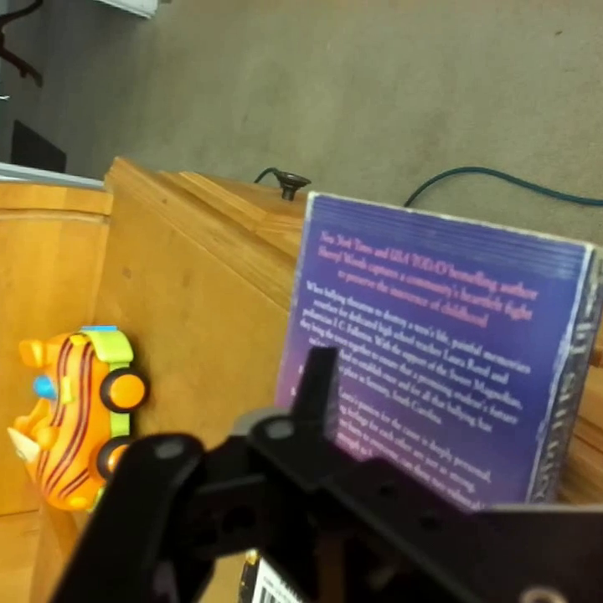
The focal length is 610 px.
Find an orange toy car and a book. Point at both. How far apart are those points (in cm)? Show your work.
Orange toy car: at (69, 438), depth ≈ 37.6 cm
Book: at (453, 302), depth ≈ 16.1 cm
Offset across the image ≈ 22.6 cm
Depth offset = 37.6 - 16.1 = 21.5 cm
Distance = √(offset across the image² + depth offset²) = √(22.6² + 21.5²) = 31.2 cm
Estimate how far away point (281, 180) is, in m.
0.482
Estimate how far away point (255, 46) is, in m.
1.950
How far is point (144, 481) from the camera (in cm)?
9.9
